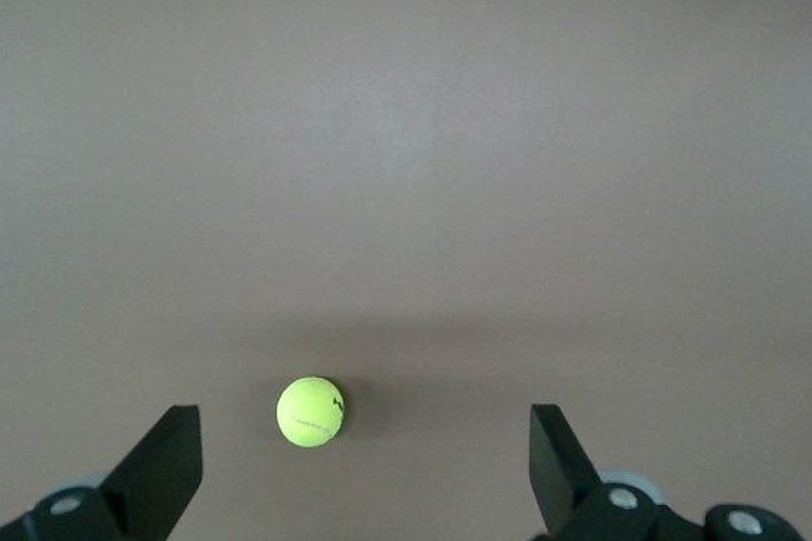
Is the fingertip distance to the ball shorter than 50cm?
yes
